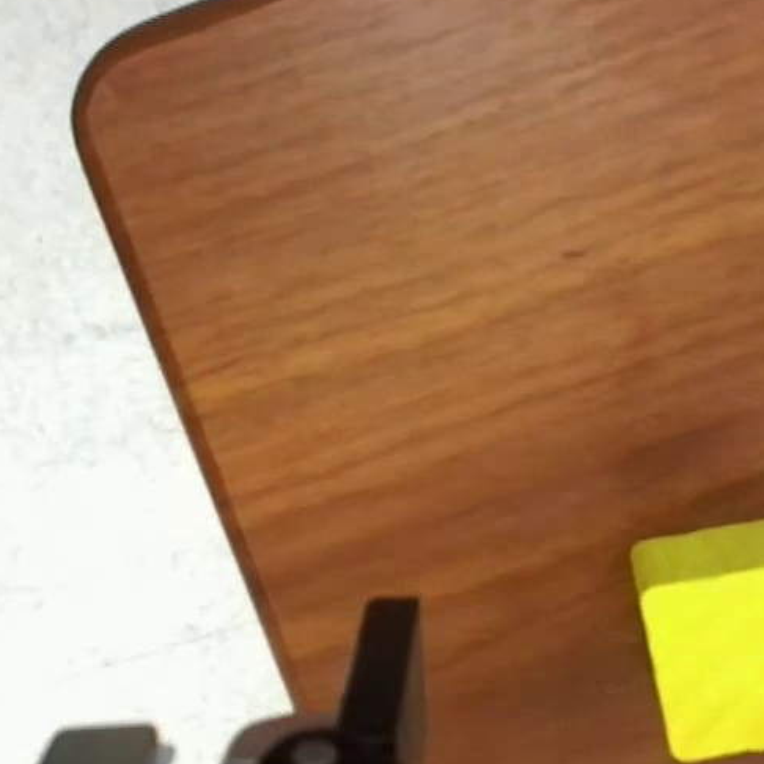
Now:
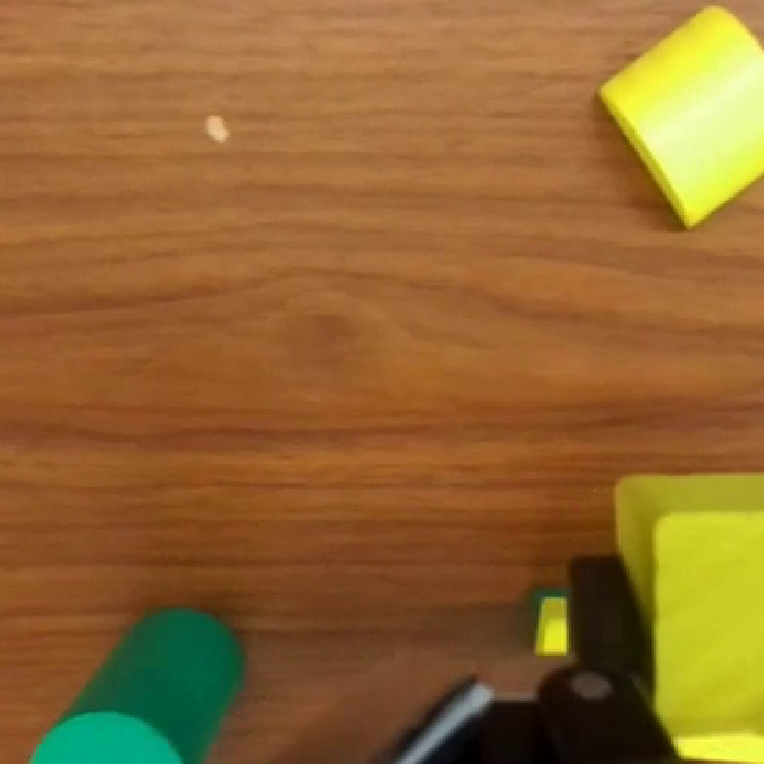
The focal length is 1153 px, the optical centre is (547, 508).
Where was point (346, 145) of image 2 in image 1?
out of view
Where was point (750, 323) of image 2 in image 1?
out of view
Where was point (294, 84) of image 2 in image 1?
out of view
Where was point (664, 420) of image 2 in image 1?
out of view
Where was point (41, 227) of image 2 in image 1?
out of view
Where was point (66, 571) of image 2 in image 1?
out of view
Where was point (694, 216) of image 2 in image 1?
out of view
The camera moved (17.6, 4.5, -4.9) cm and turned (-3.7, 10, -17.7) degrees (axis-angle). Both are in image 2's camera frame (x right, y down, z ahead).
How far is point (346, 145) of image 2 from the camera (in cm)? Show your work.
Match in image 1: out of view, so can't triangulate
Depth by eye ~ 25.5 cm
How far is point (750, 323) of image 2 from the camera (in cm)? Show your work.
Match in image 1: out of view, so can't triangulate
Depth by eye ~ 27.0 cm
